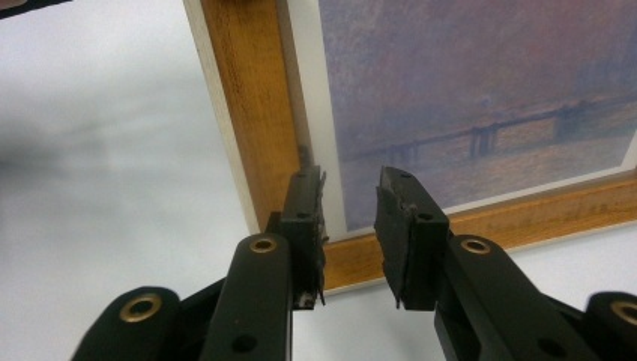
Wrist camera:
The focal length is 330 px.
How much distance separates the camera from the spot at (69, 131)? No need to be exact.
The depth is 0.26 m.

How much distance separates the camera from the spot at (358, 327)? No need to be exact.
The depth is 0.17 m.

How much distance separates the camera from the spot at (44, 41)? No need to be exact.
The depth is 0.34 m.

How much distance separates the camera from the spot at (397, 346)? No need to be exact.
The depth is 0.17 m.

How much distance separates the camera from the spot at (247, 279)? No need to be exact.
The depth is 0.06 m.

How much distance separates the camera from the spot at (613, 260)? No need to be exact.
The depth is 0.19 m.

